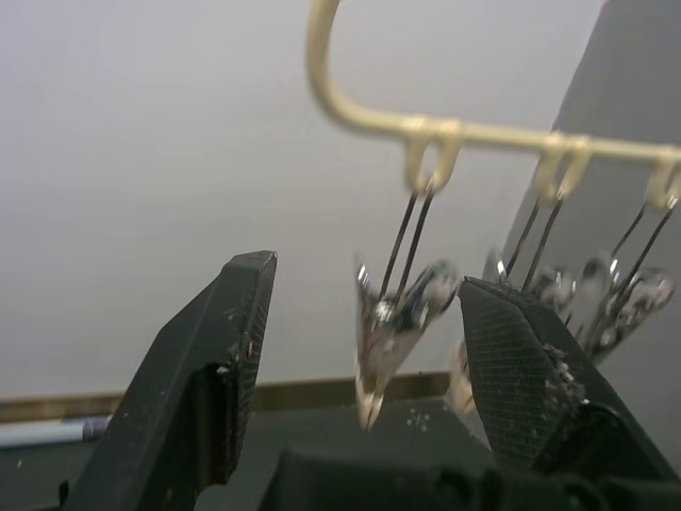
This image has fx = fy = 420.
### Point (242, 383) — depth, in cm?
7 centimetres

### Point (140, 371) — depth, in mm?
65 millimetres

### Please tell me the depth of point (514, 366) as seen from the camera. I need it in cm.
8 centimetres

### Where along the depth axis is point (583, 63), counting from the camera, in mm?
770 millimetres

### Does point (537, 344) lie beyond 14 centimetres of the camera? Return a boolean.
false

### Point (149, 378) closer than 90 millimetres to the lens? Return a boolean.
true

